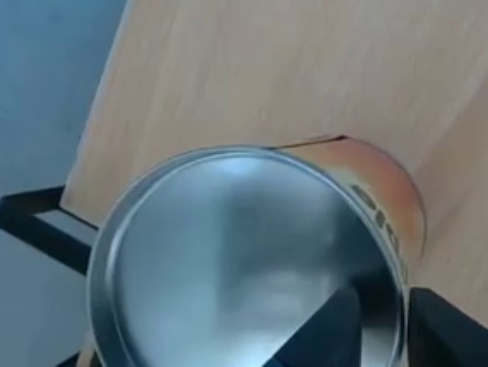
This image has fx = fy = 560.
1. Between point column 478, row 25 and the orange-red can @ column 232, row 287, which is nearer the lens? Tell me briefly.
The orange-red can @ column 232, row 287, it seems.
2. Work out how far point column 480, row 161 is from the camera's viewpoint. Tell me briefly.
I'd estimate 0.180 m.
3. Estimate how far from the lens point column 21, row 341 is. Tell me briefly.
1.602 m.
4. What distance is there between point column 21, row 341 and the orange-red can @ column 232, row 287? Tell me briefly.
Best guess: 1.649 m.
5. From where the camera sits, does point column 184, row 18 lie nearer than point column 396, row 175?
no
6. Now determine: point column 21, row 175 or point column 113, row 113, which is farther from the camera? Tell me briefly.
Point column 21, row 175 is further away.
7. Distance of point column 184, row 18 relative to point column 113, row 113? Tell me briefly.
My estimate is 0.047 m.
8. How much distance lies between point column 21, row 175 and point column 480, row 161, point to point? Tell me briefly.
I get 1.501 m.
